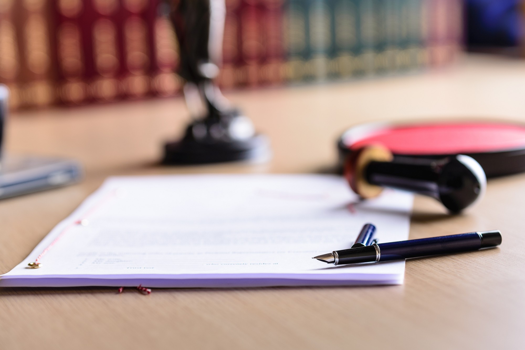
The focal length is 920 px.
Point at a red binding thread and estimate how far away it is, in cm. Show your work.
Location: (75, 223)
Opposite edges: (34, 261), (116, 190)
Span in the image = √((116 - 34)² + (261 - 190)²) = 108 px
Actual span ≈ 7.3 cm
Distance from the camera = focal length · actual span / span in the image = 920 · 7.3 / 108 = 62.2 cm
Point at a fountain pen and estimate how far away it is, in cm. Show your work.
Location: (414, 248)
Opposite edges: (311, 258), (500, 237)
Span in the image = √((500 - 311)² + (258 - 237)²) = 190 px
Actual span ≈ 10.1 cm
Distance from the camera = focal length · actual span / span in the image = 920 · 10.1 / 190 = 48.9 cm
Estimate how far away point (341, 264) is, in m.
0.48
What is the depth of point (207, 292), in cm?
47.4
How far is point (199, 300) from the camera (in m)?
0.47
